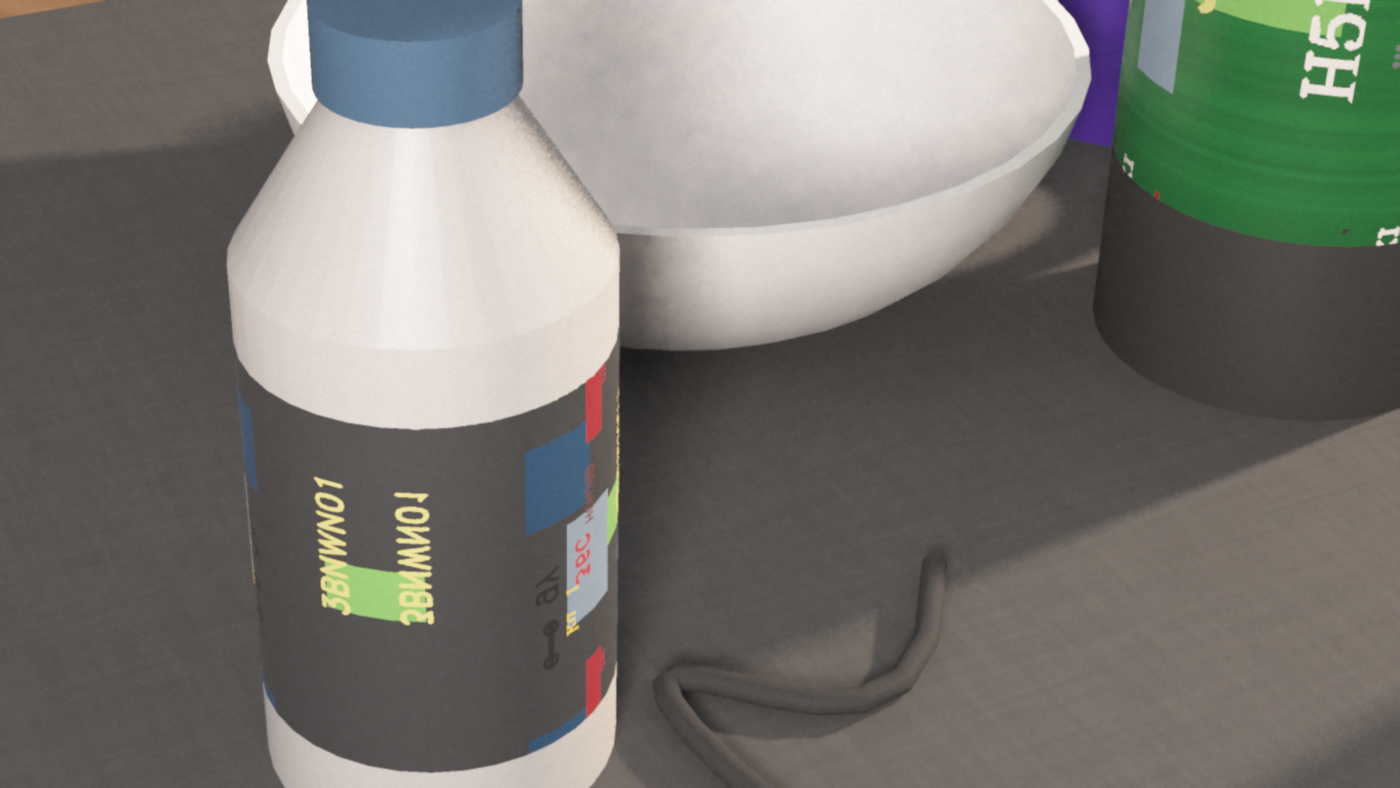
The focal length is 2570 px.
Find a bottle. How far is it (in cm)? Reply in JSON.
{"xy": [429, 417], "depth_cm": 36.2}
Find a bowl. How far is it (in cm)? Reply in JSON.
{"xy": [784, 145], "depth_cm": 59.8}
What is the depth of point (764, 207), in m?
0.578
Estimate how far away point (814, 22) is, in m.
0.606
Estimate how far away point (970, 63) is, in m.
0.580
